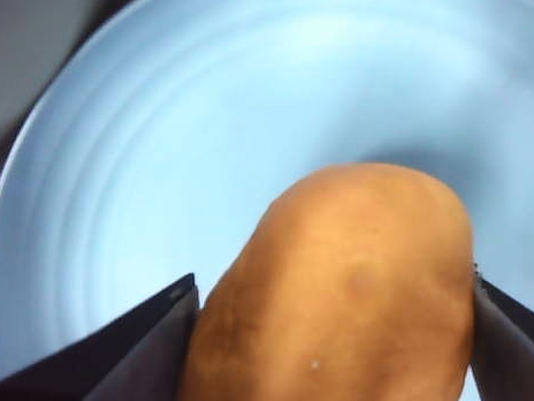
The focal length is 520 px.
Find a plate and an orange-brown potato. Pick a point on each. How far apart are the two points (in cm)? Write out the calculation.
Plate: pixel (290, 57), depth ≈ 17.0 cm
Orange-brown potato: pixel (338, 316), depth ≈ 9.1 cm
Gap in the image plane ≈ 6.7 cm
Depth gap = 17.0 - 9.1 = 7.9 cm
Straight-line distance = √(gap in the image plane² + depth gap²) = √(6.7² + 7.9²) = 10.4 cm
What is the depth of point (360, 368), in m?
0.088
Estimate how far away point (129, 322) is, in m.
0.101
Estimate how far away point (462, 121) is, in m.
0.164
